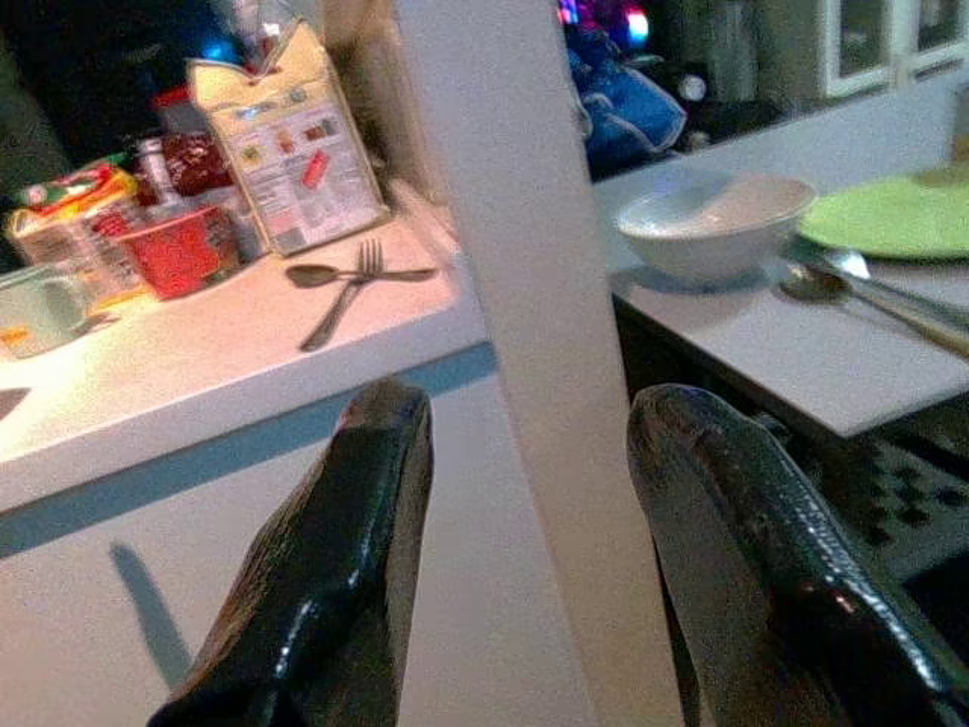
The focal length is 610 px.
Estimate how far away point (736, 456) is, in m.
0.072
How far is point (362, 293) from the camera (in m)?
0.491
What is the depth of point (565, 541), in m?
0.529
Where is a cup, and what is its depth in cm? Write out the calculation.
Pixel: (46, 302)
Edge pixels: (44, 265), (44, 350)
Apparent size = 350 - 265 = 85 px
Physical size ~ 8.6 cm
Distance = focal length * physical size / apparent size = 610 * 8.6 / 85 = 61.7 cm
